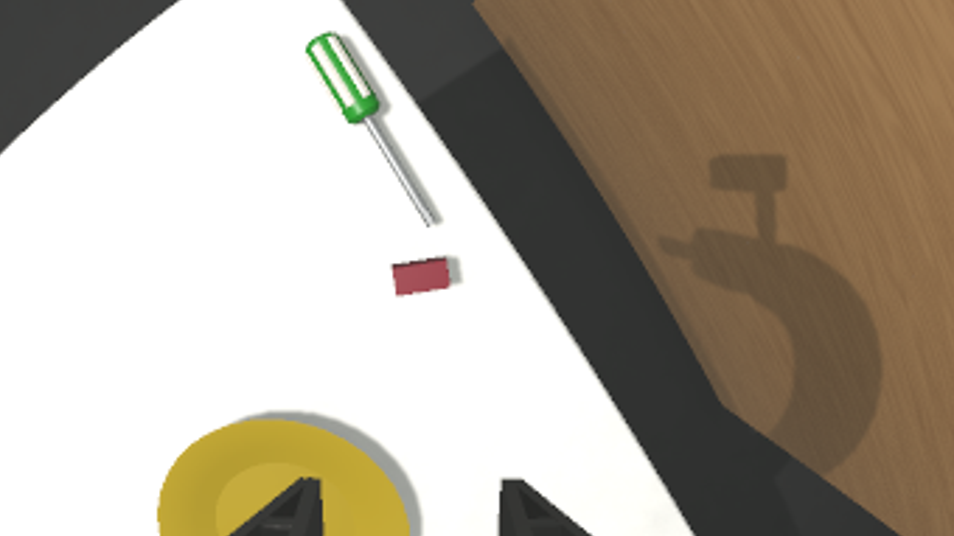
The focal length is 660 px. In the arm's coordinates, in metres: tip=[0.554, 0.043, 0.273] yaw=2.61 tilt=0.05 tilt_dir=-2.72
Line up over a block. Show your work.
Block: pixel (422, 276)
Where the gripper would land: (399, 290)
Error right in the image ≈ 0.013 m
Error up in the image ≈ 0.009 m
Image right, in the arm's axes = (cos(yaw), sin(yaw)) = (cos(2.61), sin(2.61)) = (-0.862, 0.507)
Image up, in the arm's axes = (-sin(yaw), cos(yaw)) = (-0.507, -0.862)
Move = error right × image right + error up × image up = 0.013 × (-0.862, 0.507) + 0.009 × (-0.507, -0.862) = (-0.016, -0.001) m
New position = tip + move = (0.554, 0.043) + (-0.016, -0.001) = (0.538, 0.042) m
Length of the move = √((-0.016)² + (-0.001)²) = 0.016 m
Lined up already (within 0.02 m)? 0.016 < 0.02, so yes
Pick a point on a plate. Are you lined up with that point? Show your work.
Plate: pixel (267, 467)
Where the gripper would land: (399, 290)
Error right in the image ≈ -0.090 m
Error up in the image ≈ -0.126 m
Image right, in the arm's axes = (cos(yaw), sin(yaw)) = (cos(2.61), sin(2.61)) = (-0.862, 0.507)
Image up, in the arm's axes = (-sin(yaw), cos(yaw)) = (-0.507, -0.862)
Move = error right × image right + error up × image up = -0.090 × (-0.862, 0.507) + (-0.126) × (-0.507, -0.862) = (0.141, 0.063) m
New position = tip + move = (0.554, 0.043) + (0.141, 0.063) = (0.695, 0.106) m
Length of the move = √(0.141² + 0.063²) = 0.154 m
Lined up (within 0.02 m)? 0.154 ≥ 0.02, so no
